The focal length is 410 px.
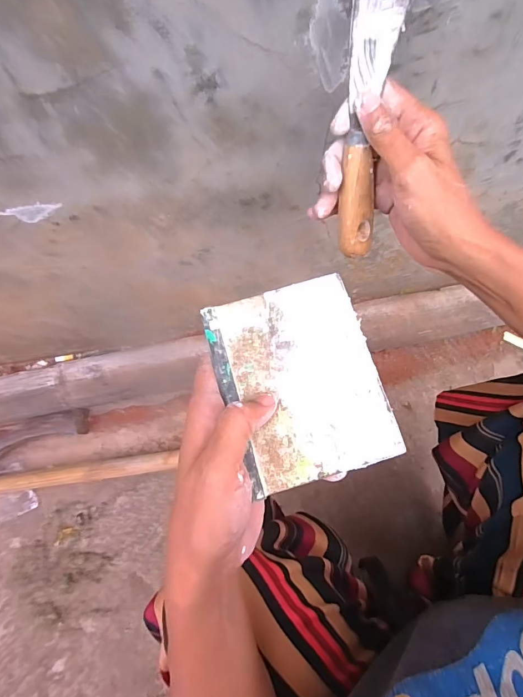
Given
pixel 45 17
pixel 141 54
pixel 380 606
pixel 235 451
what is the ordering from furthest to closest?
pixel 380 606, pixel 141 54, pixel 45 17, pixel 235 451

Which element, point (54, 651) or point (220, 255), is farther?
point (54, 651)

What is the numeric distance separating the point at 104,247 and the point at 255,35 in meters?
0.236

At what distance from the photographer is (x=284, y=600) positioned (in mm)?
300

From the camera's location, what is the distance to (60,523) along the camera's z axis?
628 millimetres

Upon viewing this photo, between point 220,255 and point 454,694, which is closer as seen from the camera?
point 454,694

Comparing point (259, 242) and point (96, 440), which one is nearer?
point (259, 242)

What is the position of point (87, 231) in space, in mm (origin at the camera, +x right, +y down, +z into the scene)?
(-152, -101, 396)

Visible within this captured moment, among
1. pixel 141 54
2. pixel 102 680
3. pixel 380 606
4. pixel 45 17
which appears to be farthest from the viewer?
pixel 102 680

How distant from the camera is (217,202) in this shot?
0.387 m

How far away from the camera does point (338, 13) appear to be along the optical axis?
252 mm

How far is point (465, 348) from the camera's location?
0.682 meters

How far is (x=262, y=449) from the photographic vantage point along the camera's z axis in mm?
221

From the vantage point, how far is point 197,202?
0.383 meters

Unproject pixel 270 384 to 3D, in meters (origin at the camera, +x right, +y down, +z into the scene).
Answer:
(0.006, 0.023, 0.237)

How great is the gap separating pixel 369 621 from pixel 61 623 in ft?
1.554

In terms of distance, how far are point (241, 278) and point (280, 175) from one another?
174 millimetres

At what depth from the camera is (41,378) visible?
2.015ft

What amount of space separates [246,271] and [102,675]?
2.005 ft

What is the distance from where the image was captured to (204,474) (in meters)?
0.197

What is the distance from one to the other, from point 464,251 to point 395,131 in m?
0.085

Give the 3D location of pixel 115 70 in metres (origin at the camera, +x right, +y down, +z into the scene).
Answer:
(-0.082, -0.157, 0.264)

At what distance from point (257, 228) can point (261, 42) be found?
0.186 m
